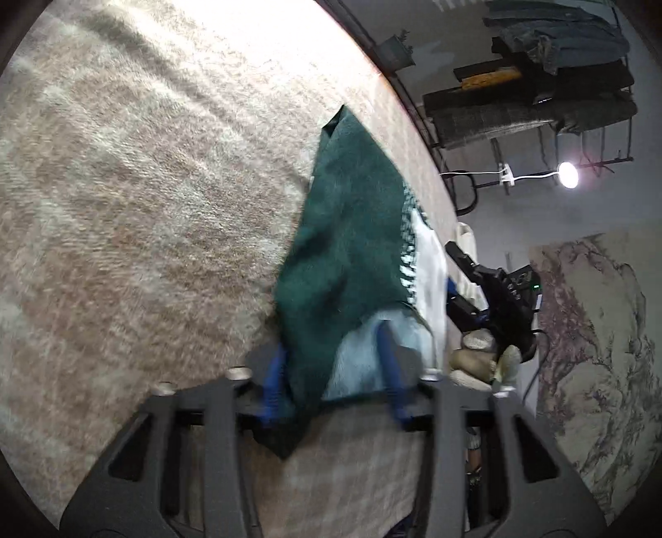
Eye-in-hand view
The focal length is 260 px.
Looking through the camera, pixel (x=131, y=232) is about 0.07 metres away.
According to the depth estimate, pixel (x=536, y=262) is 1.11 metres from the camera.
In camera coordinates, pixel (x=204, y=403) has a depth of 0.07 metres.
